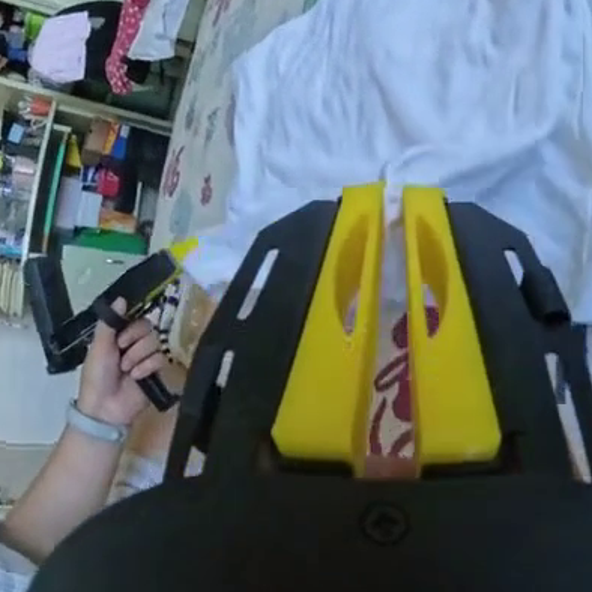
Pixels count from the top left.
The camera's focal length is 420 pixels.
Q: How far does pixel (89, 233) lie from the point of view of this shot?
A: Approximately 2.67 m.
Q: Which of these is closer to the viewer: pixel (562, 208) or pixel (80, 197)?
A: Pixel (562, 208).
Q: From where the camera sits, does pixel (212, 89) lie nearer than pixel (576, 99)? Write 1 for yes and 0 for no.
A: 0
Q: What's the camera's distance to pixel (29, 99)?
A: Approximately 2.20 m.
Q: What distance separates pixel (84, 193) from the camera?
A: Approximately 2.67 m.
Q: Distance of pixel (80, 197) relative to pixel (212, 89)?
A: Approximately 2.31 m.
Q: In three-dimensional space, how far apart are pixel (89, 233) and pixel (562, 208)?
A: Approximately 2.94 m.
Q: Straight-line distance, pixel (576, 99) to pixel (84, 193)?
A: Approximately 3.02 m.
